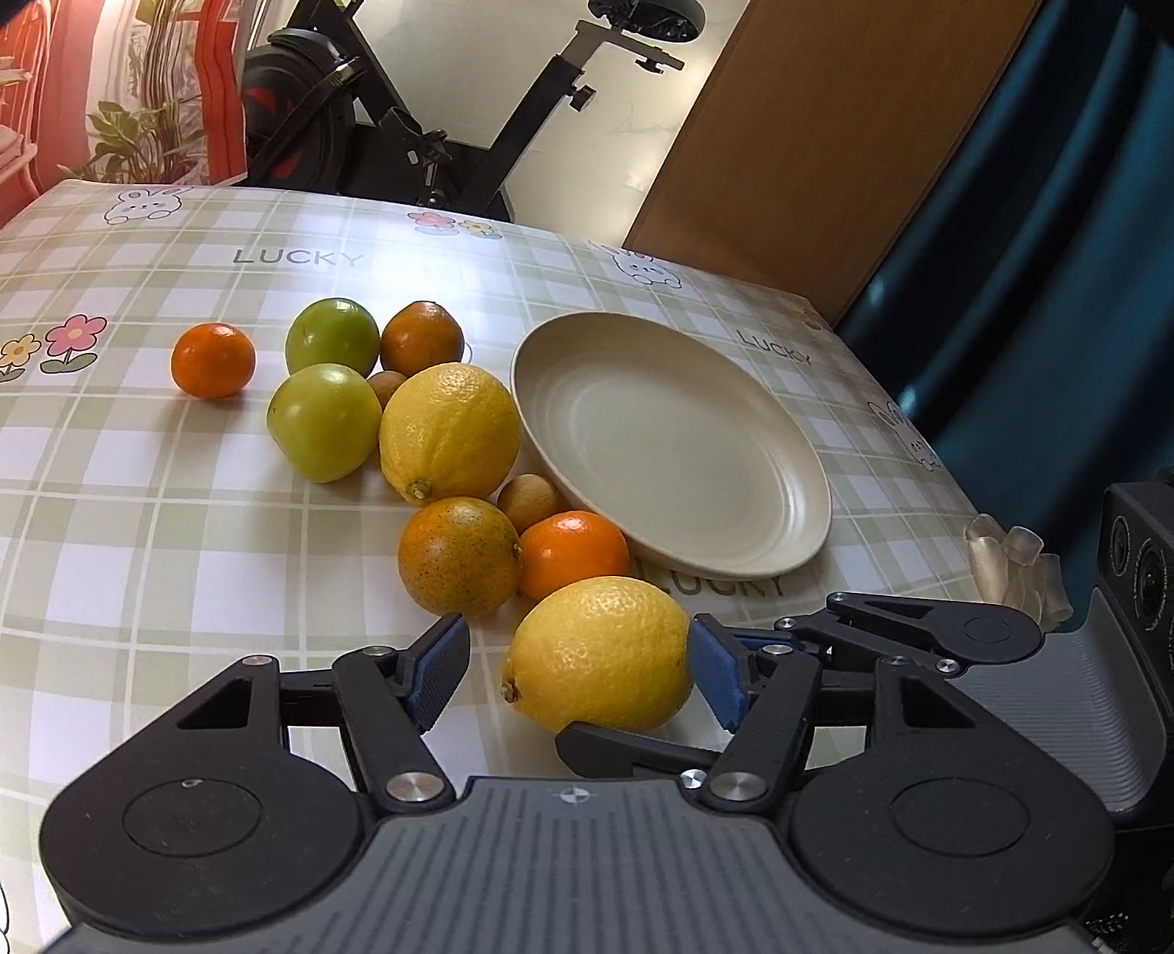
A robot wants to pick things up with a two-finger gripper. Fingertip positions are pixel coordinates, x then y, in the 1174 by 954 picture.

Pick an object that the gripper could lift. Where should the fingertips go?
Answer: [[143, 425], [257, 333]]

